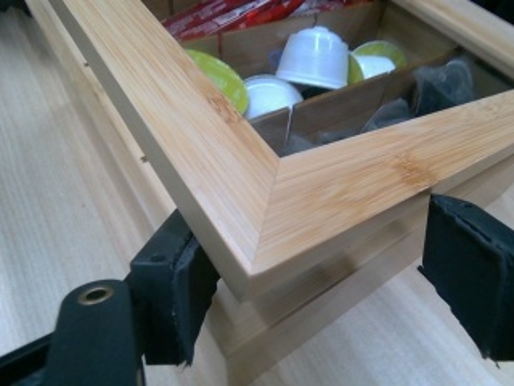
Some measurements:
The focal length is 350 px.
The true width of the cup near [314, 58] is 0.039 m.
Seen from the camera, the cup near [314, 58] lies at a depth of 0.204 m.
